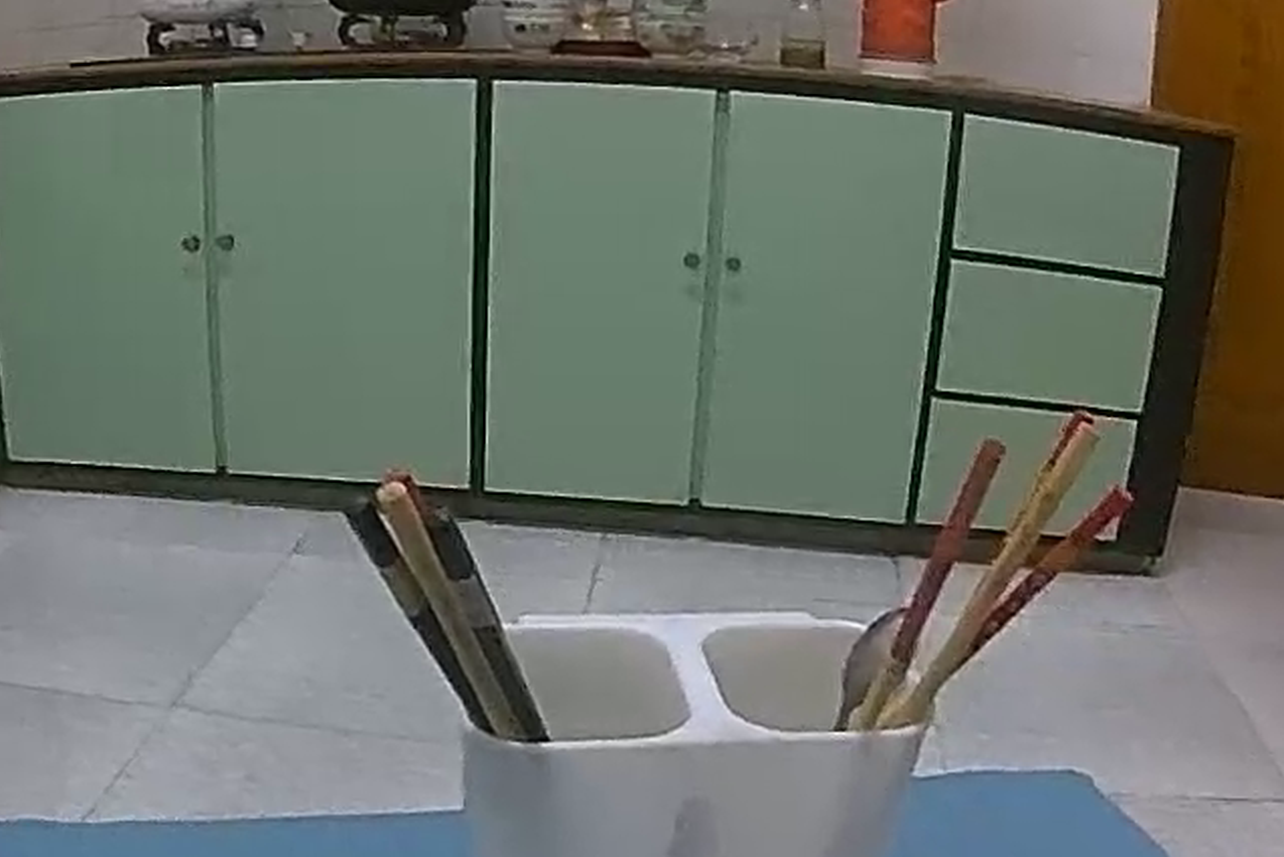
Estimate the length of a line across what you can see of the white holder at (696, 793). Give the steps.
Actual size: about 13.8 cm
Edge pixels: (469, 818), (900, 804)
Size in the image = sqrt((900 - 469)^2 + (818 - 804)^2) = 431 px
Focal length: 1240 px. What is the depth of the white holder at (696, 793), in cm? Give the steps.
Distance from the camera = focal length * actual size / size in the image = 1240 * 13.8 / 431 = 39.7 cm
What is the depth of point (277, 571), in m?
1.920
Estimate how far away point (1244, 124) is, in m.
2.098
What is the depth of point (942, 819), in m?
0.523
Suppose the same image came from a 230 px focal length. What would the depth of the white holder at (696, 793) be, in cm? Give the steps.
Distance from the camera = focal length * actual size / size in the image = 230 * 13.8 / 431 = 7.4 cm
